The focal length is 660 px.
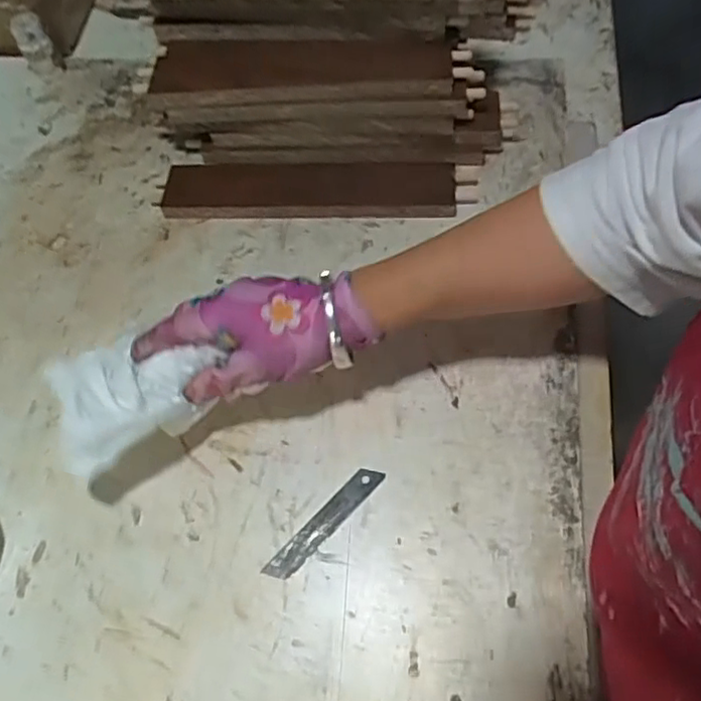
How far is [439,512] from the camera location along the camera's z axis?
1.451 ft

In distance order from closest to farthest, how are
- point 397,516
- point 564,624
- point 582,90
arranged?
point 564,624, point 397,516, point 582,90

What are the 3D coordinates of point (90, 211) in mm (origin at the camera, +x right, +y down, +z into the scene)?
(-240, -129, 605)

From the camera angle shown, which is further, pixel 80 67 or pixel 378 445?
pixel 80 67

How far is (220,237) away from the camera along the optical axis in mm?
574

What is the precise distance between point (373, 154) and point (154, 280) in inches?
8.57

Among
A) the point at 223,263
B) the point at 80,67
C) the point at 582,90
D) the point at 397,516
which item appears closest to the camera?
the point at 397,516

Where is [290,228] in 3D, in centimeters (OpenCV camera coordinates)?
(-5.2, -10.6, 56.8)

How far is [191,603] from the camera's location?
0.430 metres

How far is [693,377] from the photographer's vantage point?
26.6cm

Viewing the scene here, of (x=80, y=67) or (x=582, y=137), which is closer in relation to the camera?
(x=582, y=137)

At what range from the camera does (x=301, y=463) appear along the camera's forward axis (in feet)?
1.539

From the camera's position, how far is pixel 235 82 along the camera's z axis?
1.820ft

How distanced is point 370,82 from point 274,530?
1.183 feet

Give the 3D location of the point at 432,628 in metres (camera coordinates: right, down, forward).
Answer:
(0.051, 0.174, 0.409)

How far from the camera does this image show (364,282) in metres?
0.420

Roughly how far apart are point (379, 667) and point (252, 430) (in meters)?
0.181

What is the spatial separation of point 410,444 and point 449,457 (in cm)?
2.9

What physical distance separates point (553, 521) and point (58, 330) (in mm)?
415

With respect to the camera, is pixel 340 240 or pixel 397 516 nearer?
pixel 397 516

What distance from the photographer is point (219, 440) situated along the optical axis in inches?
18.99

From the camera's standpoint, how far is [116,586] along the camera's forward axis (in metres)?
0.439

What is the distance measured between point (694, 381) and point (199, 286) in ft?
1.286
